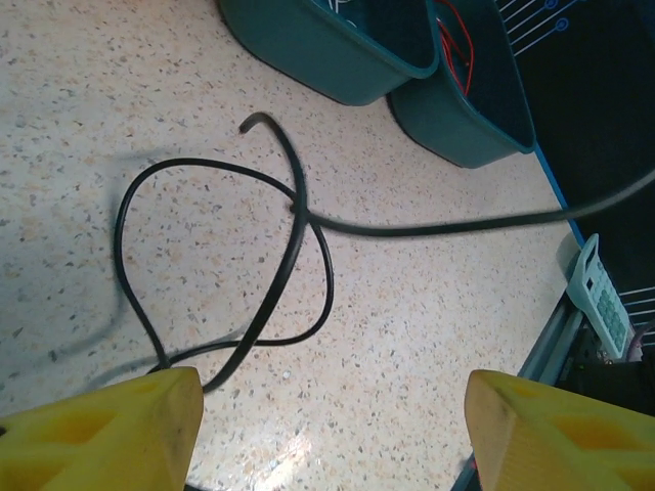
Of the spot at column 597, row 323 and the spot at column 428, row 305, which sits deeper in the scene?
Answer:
the spot at column 597, row 323
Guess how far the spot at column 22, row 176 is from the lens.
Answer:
about 15.8 cm
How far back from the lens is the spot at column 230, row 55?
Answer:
about 25.2 cm
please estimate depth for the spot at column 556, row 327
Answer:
about 44.9 cm
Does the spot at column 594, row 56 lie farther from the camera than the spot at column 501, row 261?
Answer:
yes
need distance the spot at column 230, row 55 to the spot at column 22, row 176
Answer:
about 14.6 cm
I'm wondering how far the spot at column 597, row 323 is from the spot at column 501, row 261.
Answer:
about 20.6 cm
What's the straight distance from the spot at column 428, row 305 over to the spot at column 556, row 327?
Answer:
about 23.8 cm
